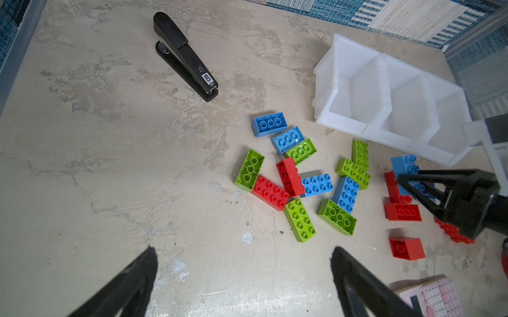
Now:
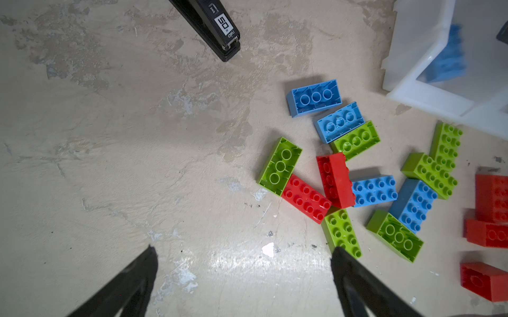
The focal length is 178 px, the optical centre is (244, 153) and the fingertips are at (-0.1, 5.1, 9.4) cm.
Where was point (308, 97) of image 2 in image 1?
[265, 123]
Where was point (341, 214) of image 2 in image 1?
[296, 202]
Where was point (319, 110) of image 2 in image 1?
[274, 131]
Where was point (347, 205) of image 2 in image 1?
[299, 194]
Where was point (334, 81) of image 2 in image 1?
[281, 113]
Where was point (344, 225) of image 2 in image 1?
[300, 210]
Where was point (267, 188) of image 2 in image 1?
[242, 186]
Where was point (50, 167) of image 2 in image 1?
[65, 178]
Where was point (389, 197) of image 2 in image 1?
[327, 187]
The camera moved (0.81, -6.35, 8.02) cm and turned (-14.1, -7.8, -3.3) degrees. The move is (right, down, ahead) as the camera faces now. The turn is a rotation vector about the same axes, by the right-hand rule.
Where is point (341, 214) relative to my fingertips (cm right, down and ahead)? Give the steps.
In image 1: (296, 202)
Lens distortion: small
Corrected for the turn = (296, 202) rotated by (14.1, 7.8, 3.3) degrees = (319, 162)
Parallax in y = 162 - 214 = -52 px
Pixels from centre = 162 - 153 = 9 px
Depth = (focal length * move down - pixels from centre * move ahead) / parallax = (178 * (-6.35) - 9 * 8.02) / (-52) = (-1130.3 - 72.18) / (-52) = -1202.48 / (-52) = 23.1 cm
Right of the camera ≈ 12.6 cm
Down from the camera ≈ 7.5 cm
Offset = (right, down, depth) - fingertips = (12.6, 7.5, 23.1) - (-0.1, 5.1, 9.4) = (12.7, 2.4, 13.7) cm
Between the fingers? no
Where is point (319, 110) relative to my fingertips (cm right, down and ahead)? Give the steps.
In image 1: (274, 131)
Lens distortion: small
Corrected for the turn = (274, 131) rotated by (14.1, 7.8, 3.3) degrees = (305, 85)
Parallax in y = 85 - 110 = -25 px
Pixels from centre = 85 - 153 = -68 px
Depth = (focal length * move down - pixels from centre * move ahead) / parallax = (178 * (-6.35) - (-68) * 8.02) / (-25) = (-1130.3 - (-545.36)) / (-25) = -584.94 / (-25) = 23.4 cm
Right of the camera ≈ 9.9 cm
Down from the camera ≈ -5.3 cm
Offset = (right, down, depth) - fingertips = (9.9, -5.3, 23.4) - (-0.1, 5.1, 9.4) = (10.0, -10.4, 14.0) cm
Between the fingers? no
